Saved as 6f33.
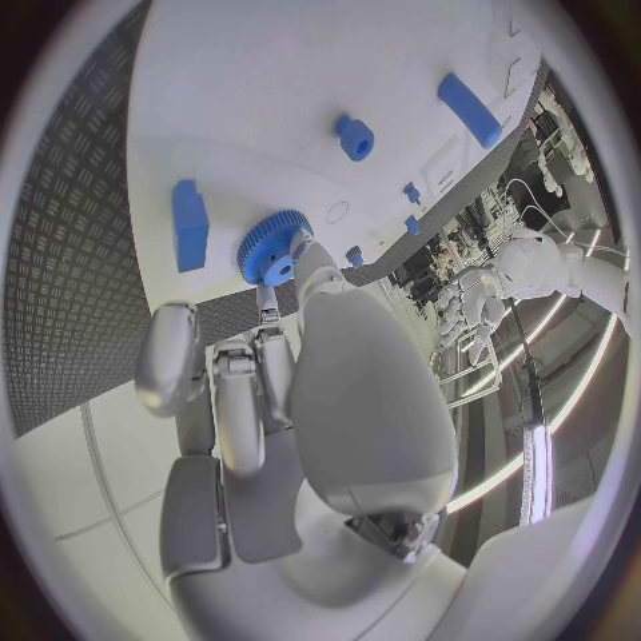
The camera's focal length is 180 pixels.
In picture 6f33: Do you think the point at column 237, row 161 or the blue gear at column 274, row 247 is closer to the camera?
point at column 237, row 161

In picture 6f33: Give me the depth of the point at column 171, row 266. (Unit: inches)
3.5

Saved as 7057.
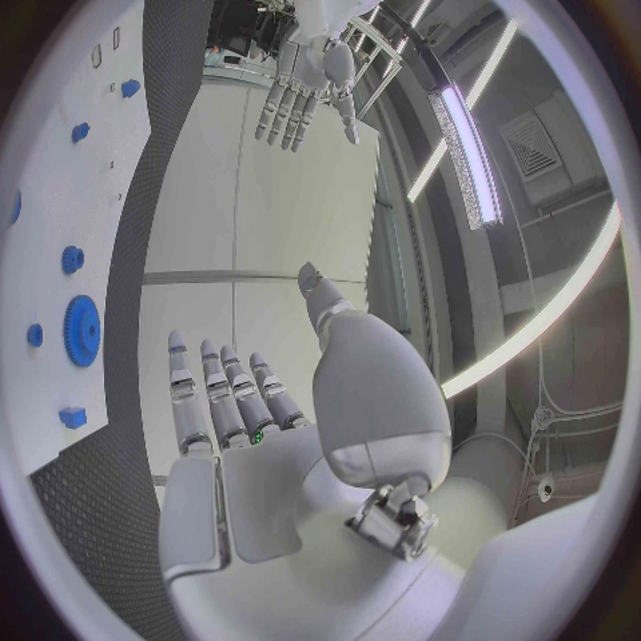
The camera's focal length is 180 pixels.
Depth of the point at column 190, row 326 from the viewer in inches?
23.7

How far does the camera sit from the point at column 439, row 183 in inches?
67.9

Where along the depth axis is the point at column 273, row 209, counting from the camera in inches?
28.7

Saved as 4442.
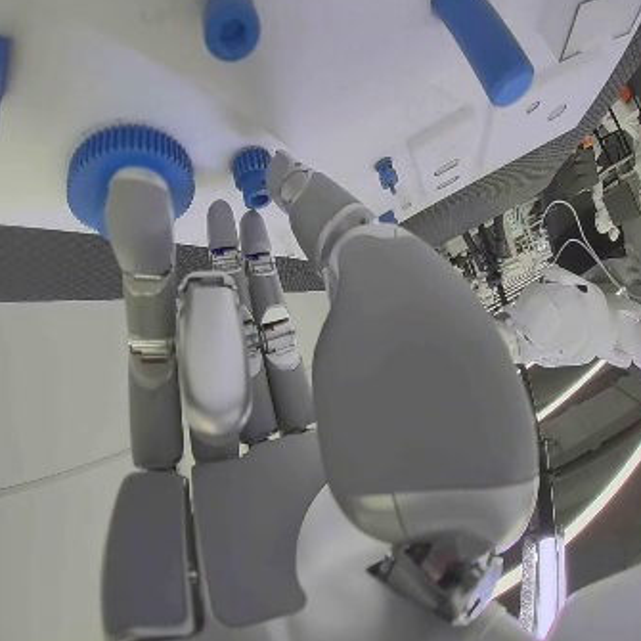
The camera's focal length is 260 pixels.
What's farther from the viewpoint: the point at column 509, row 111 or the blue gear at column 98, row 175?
point at column 509, row 111

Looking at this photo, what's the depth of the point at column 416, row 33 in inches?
2.7

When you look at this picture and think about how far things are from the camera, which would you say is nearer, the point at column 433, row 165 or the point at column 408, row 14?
point at column 408, row 14

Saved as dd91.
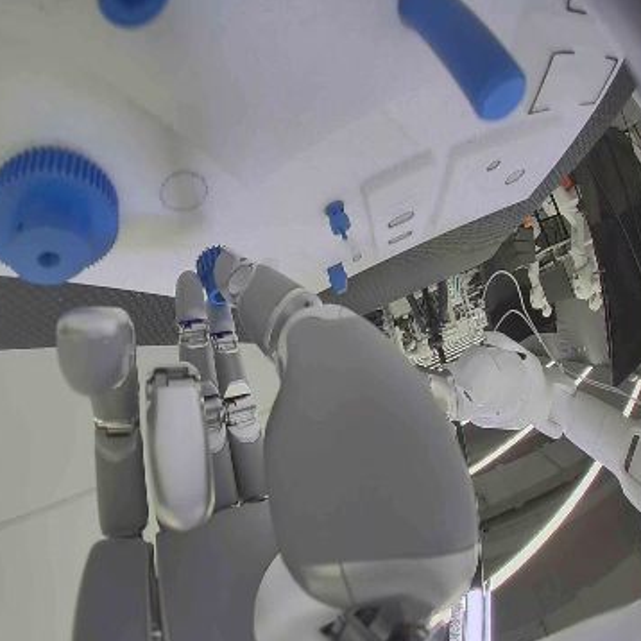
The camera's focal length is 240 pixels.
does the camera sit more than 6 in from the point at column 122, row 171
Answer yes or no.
no

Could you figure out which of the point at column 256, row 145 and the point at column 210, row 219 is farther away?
point at column 210, row 219

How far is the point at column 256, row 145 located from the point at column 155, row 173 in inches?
1.8

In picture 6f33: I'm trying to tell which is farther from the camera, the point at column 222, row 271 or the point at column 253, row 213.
point at column 222, row 271

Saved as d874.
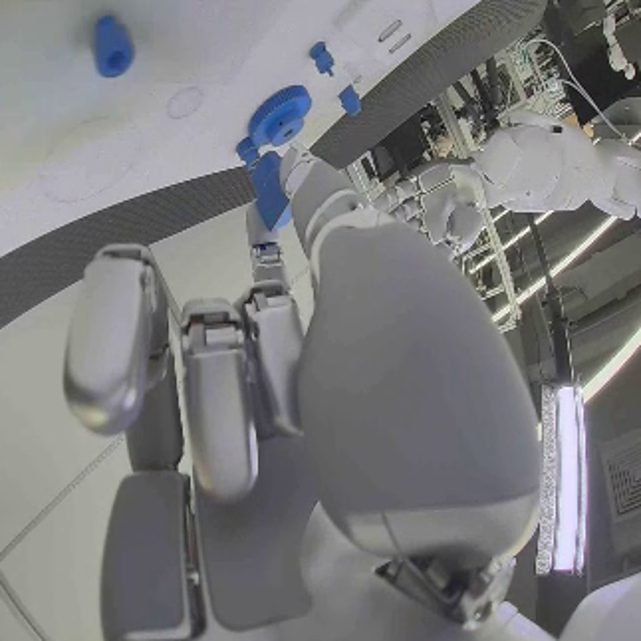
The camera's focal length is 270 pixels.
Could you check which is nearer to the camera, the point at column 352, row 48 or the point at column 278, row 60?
point at column 278, row 60

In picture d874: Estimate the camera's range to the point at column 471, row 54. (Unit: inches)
13.7

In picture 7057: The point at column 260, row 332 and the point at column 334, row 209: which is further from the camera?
point at column 334, row 209

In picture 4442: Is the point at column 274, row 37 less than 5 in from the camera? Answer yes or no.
yes

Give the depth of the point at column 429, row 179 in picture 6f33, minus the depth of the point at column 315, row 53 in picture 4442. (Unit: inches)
3.5

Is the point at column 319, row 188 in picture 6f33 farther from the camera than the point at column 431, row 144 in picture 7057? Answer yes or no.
no

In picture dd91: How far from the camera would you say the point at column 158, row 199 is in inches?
3.7

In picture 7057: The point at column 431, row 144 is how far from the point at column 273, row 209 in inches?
94.4

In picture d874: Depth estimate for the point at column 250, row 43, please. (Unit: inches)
4.4

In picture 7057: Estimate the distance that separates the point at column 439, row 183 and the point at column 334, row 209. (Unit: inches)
77.3

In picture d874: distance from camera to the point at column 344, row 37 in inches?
6.2

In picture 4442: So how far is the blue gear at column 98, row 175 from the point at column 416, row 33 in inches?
5.1

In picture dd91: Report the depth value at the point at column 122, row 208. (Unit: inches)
3.4

